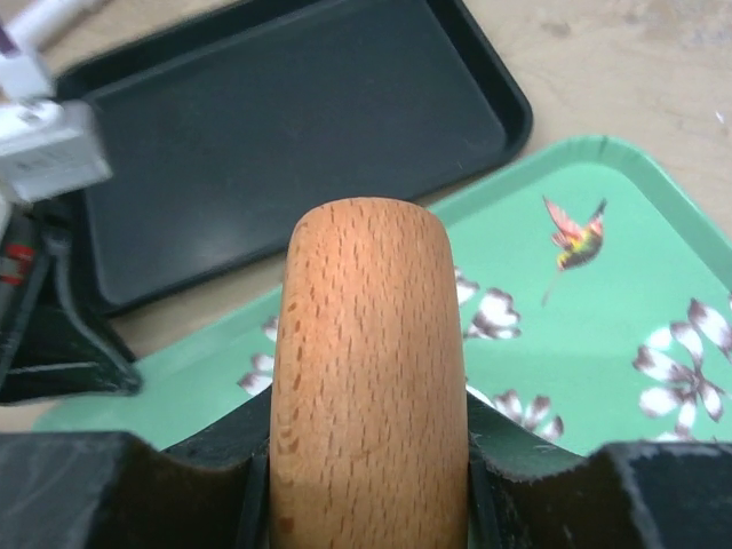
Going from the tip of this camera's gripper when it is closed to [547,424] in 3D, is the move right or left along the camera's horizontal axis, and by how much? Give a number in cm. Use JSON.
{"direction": "right", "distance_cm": 10.0}

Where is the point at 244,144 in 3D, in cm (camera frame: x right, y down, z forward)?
(-9.4, -10.0, 38.6)

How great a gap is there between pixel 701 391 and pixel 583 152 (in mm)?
164

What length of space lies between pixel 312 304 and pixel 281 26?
413 millimetres

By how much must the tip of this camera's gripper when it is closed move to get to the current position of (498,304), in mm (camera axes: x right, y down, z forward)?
(80, -9, 156)

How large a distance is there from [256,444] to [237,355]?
0.250 metres

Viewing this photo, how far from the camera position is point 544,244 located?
12.40 inches

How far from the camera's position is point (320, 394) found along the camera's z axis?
0.255ft

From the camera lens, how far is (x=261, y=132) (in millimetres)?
388

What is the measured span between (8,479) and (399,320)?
0.059 metres

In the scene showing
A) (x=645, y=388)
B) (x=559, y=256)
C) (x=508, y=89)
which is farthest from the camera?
(x=508, y=89)

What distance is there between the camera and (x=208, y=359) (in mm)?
322

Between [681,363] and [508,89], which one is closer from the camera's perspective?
[681,363]

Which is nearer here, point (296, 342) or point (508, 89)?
point (296, 342)

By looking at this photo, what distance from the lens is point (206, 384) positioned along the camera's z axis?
12.38 inches

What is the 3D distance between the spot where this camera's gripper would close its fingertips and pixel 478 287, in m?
0.178

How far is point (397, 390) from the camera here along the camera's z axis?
3.06 inches

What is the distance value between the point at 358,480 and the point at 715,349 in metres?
0.285

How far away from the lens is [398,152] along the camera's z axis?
1.185 feet

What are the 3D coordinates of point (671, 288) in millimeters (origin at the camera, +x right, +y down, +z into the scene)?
(183, 9, 292)

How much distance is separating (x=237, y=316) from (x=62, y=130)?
0.507 ft

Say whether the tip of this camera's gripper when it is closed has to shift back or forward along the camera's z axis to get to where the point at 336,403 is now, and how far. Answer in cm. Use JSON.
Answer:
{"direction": "back", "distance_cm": 7.1}

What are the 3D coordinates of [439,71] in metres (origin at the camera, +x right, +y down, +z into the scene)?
(0.057, -0.157, 0.384)

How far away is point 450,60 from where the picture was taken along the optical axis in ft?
1.267

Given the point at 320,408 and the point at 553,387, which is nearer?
the point at 320,408

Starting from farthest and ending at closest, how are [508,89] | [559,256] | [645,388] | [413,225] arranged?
1. [508,89]
2. [559,256]
3. [645,388]
4. [413,225]

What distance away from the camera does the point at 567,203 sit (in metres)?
0.323
